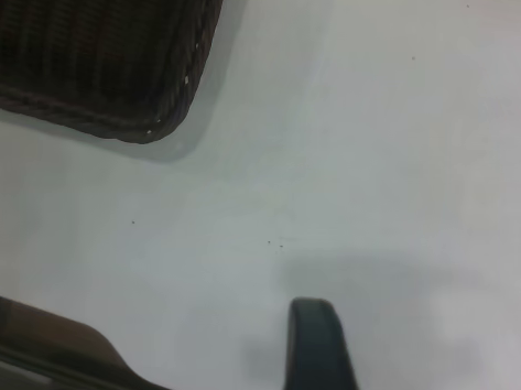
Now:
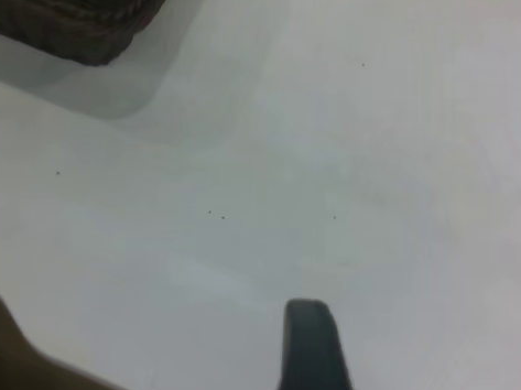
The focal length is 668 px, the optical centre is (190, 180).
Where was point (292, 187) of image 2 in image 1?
[344, 206]
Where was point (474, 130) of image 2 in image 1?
out of view
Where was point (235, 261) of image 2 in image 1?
[296, 285]
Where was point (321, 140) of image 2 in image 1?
[370, 152]
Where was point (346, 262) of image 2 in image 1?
[398, 275]
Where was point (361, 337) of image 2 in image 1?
[414, 343]
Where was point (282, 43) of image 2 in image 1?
[327, 48]
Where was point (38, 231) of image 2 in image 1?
[126, 278]
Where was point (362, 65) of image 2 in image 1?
[412, 59]
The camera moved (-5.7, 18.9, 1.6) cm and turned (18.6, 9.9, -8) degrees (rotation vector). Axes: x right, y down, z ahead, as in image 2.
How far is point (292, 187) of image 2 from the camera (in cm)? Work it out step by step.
In image 1: (344, 206)
Lens distortion: small
Corrected for the turn = (344, 206) rotated by (-18.6, -9.9, 8) degrees = (211, 445)
Parallax in y = 445 - 187 = 258 px
Pixels from centre = 445 - 180 = 265 px
Depth = (focal length × move down - pixels from centre × move ahead) / parallax = (668 × 18.9 - 265 × 1.6) / 258 = (12625.2 - 424) / 258 = 12201.2 / 258 = 47.3 cm
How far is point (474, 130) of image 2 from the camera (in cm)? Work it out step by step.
In image 1: out of view, so can't triangulate
Estimated depth ≈ 51.1 cm
